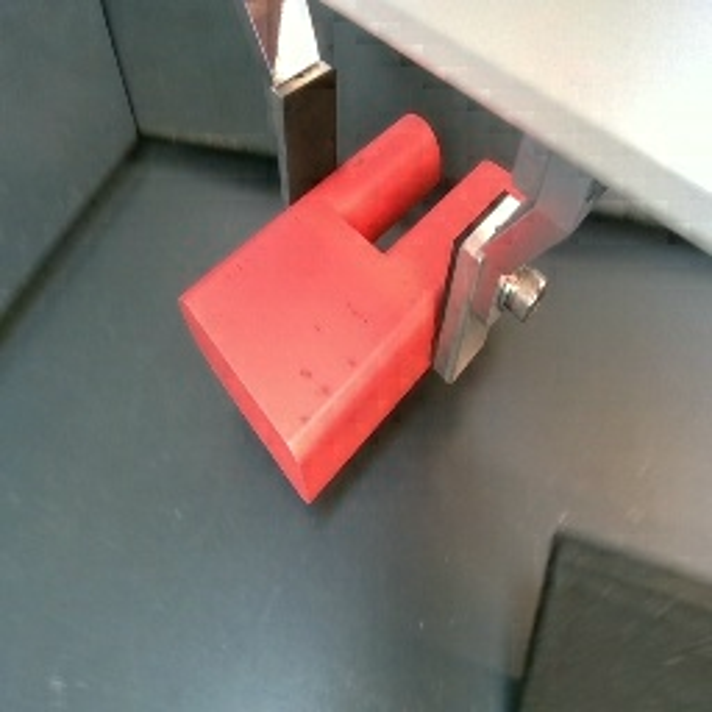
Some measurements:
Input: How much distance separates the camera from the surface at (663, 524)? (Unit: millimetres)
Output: 127 millimetres.
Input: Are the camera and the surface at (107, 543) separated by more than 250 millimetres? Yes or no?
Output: No.
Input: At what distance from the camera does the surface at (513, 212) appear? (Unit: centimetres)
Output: 11.4 centimetres.
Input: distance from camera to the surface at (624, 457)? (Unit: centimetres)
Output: 13.8 centimetres.
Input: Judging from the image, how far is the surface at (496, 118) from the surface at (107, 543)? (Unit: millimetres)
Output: 187 millimetres.
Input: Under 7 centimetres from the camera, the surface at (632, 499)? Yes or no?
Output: No.
